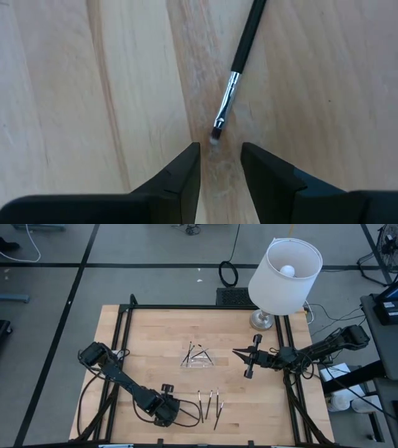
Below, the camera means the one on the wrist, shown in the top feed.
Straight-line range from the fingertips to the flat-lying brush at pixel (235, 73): 0.041m.
